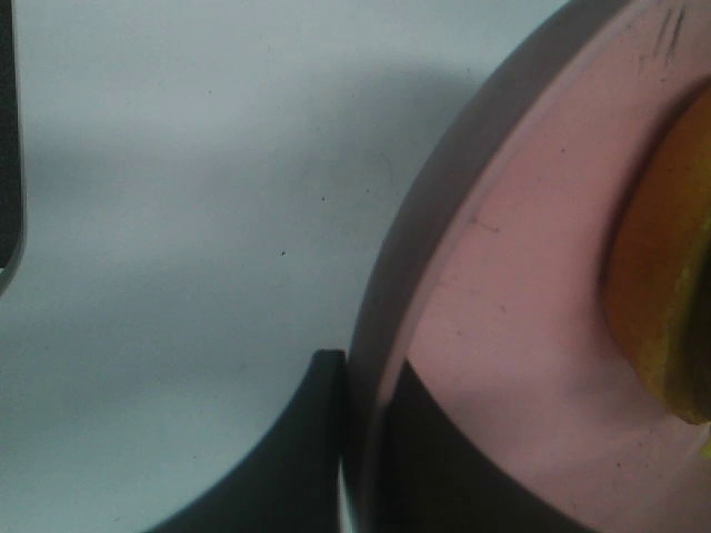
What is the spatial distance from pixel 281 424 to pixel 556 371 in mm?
75

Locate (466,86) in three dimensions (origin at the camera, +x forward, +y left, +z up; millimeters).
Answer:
(298, -59, 85)

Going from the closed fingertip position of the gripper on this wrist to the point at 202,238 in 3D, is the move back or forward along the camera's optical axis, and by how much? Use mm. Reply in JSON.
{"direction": "forward", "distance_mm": 128}

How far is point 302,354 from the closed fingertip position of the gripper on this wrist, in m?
0.184

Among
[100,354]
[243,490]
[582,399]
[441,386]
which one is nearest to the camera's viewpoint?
[243,490]

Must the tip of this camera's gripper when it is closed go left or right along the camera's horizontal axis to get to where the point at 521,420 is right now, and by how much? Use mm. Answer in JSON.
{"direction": "right", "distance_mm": 39}

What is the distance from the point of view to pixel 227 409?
28.6cm

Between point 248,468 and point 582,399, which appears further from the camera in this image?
point 582,399

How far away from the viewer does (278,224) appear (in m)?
0.265

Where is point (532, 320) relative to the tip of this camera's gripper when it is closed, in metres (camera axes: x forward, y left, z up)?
(0.003, -0.039, 0.014)

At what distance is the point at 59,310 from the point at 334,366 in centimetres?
16.8

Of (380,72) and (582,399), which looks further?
(380,72)

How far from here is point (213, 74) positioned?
0.228 meters

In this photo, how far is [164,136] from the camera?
0.739ft

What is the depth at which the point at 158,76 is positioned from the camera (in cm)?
21.7

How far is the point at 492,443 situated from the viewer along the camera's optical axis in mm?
129

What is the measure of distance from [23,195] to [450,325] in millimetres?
173

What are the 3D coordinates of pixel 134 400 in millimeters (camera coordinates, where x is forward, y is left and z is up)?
(257, 102, -72)

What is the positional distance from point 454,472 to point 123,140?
0.192m

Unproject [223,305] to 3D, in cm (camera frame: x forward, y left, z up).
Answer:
(26.5, 6.3, -2.9)

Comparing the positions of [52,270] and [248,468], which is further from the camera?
[52,270]

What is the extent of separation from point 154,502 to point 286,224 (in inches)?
6.10

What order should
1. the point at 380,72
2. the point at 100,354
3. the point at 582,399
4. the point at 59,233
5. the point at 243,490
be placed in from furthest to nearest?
the point at 380,72 > the point at 100,354 > the point at 59,233 > the point at 582,399 > the point at 243,490

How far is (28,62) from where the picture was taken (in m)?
0.195

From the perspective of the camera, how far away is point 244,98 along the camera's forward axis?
0.777ft

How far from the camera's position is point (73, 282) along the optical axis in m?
0.226

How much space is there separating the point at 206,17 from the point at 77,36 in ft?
0.156
